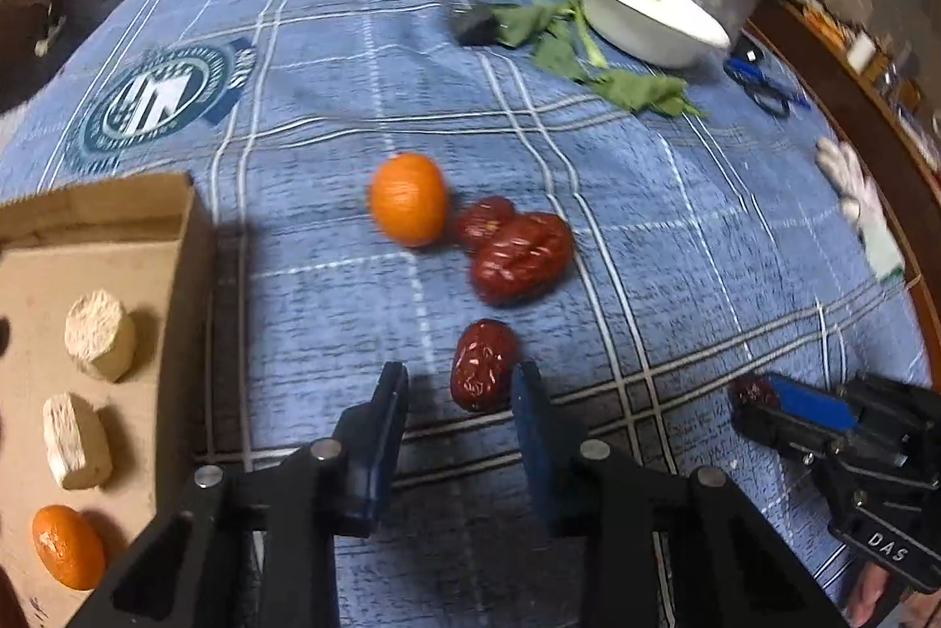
Tell me: is the small orange fruit at pixel (407, 190) closer to or farther from the camera than the white plastic bowl at pixel (645, 17)?
closer
If the gripper fingers can only open to 2 inches, is the small red date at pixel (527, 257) narrow enough to fit between them? True or false?
True
The small red date is fixed in place; which horizontal direction should the brown cardboard tray at pixel (131, 237) be shifted to reach it?
right
Look at the white plastic bowl at pixel (645, 17). Is the brown cardboard tray at pixel (131, 237) closer to the camera than that, or farther?
closer
Centring the white plastic bowl at pixel (645, 17) horizontally in the frame: does it need to travel right or left?
left
Direction check: does moving the brown cardboard tray at pixel (131, 237) to the small orange fruit at pixel (407, 190) mean going left or right in the image?
right
Is the small orange fruit at pixel (407, 190) too wide to fit between the fingers when they open to 3 inches? True or false?
False
